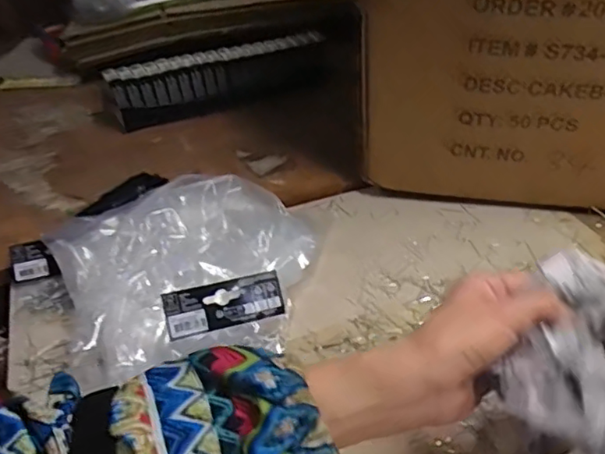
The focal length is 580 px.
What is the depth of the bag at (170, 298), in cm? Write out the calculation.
Edges: (70, 299), (316, 243)
Real size ≈ 24.2 cm
Size in pixels = √((316 - 70)² + (299 - 243)²) = 252 px
Depth = focal length · real size / size in pixels = 580 · 24.2 / 252 = 55.7 cm
